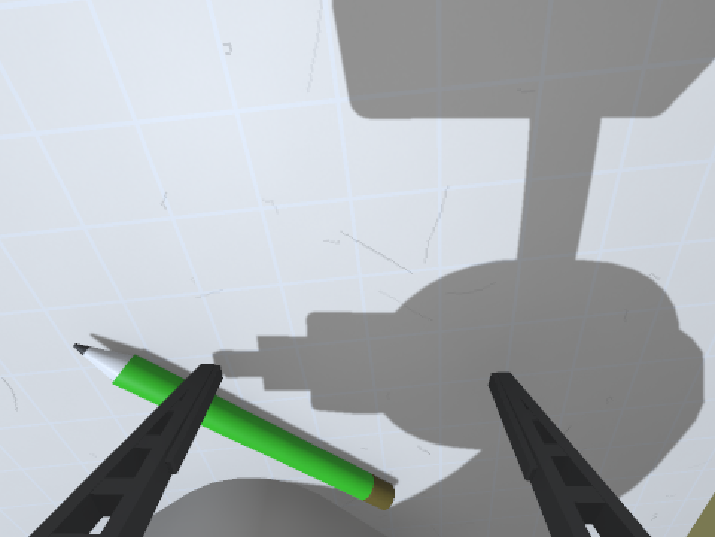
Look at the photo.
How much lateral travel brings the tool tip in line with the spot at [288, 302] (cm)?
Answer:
left: 1.9 centimeters
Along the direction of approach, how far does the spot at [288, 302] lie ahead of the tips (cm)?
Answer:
0.6 centimeters
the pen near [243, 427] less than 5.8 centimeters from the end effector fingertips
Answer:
yes
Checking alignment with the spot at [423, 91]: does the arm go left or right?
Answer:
right
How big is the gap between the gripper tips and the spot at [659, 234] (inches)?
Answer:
3.7 inches
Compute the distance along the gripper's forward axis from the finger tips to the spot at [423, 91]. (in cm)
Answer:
0.6 centimeters
